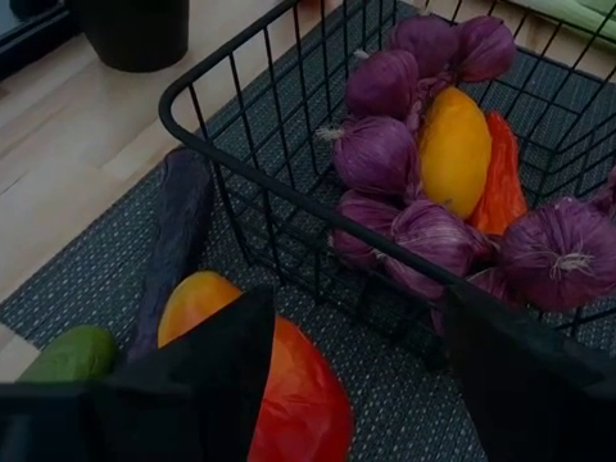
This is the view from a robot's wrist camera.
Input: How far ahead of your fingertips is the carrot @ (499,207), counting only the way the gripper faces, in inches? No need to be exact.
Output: About 7 inches.
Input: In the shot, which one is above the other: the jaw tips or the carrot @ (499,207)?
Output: The carrot @ (499,207).
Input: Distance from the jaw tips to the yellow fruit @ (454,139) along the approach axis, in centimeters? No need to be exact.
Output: About 18 centimeters.
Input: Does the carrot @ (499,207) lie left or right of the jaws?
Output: Right.
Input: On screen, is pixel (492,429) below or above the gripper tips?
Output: Below.
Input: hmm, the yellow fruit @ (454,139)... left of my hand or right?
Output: Right.
